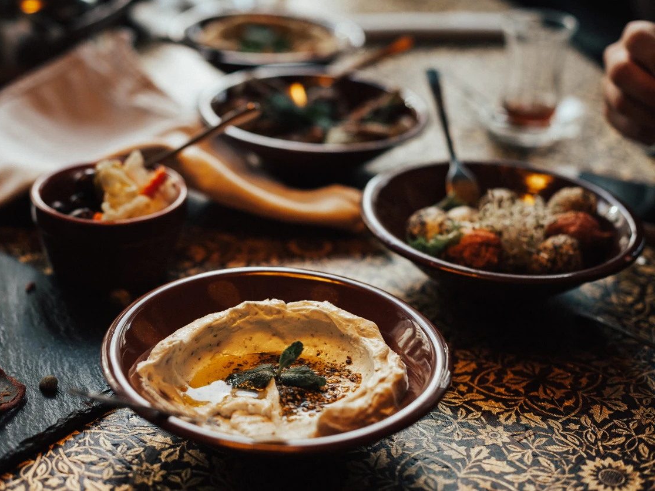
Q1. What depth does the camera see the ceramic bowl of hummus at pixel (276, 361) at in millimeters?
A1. 514

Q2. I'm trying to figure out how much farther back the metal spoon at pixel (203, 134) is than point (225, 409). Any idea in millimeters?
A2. 167

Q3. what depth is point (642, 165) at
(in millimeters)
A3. 792

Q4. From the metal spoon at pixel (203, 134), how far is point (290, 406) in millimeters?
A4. 219

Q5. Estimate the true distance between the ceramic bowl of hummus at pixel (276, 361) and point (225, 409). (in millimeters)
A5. 48

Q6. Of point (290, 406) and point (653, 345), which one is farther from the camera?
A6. point (653, 345)

